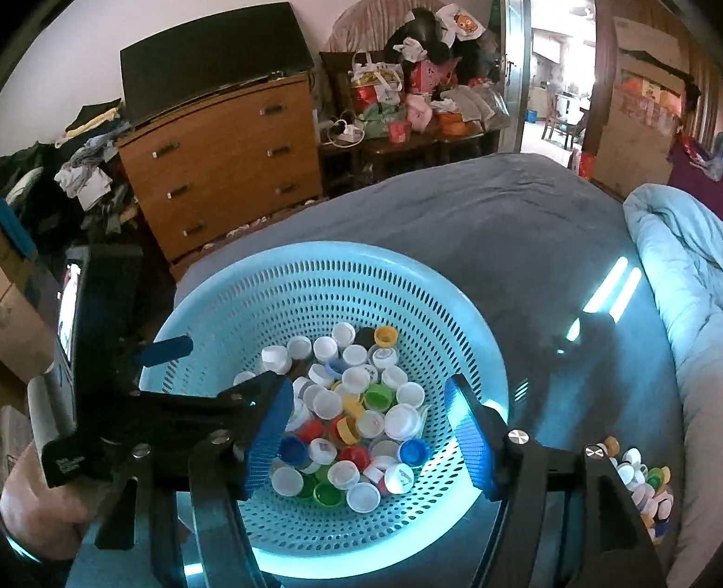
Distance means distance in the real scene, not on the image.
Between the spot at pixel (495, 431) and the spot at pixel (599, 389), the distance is 395mm.
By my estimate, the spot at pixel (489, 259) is 485mm from the camera.
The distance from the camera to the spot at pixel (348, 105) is 1254mm.
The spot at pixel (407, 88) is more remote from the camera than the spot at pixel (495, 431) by 1225mm.
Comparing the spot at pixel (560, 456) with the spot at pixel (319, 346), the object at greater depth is the spot at pixel (319, 346).
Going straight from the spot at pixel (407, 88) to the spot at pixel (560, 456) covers 1751mm.
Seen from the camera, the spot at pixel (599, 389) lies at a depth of 295mm.
